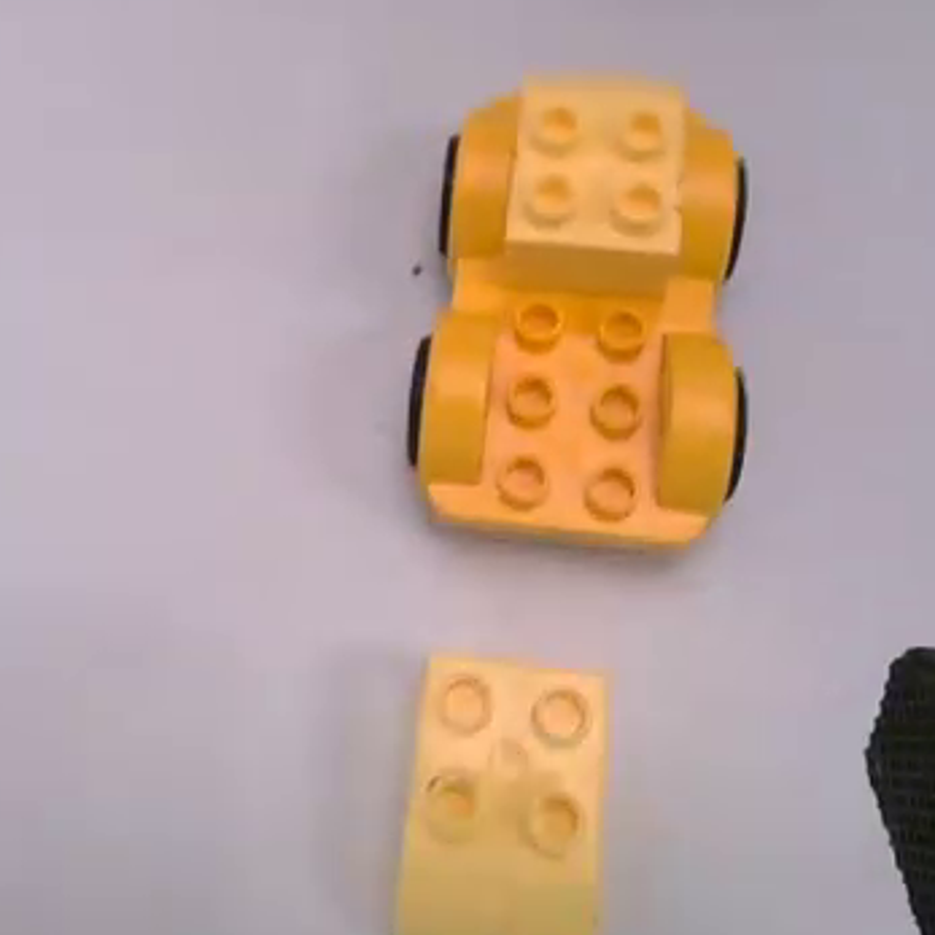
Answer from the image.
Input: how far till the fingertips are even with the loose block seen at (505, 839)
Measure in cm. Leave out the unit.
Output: 5
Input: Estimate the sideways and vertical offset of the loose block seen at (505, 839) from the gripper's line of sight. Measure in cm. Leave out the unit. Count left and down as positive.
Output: -2, +8
